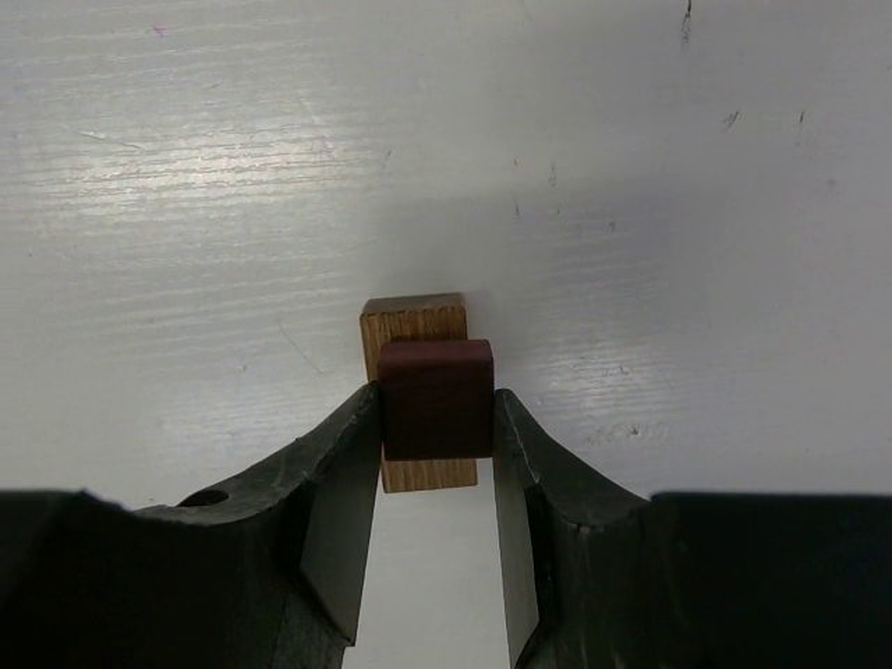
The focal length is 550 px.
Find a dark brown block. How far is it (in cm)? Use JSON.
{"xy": [435, 382], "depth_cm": 13.7}
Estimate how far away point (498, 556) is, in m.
0.199
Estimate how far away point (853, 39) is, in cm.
14.5
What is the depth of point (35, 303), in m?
0.160
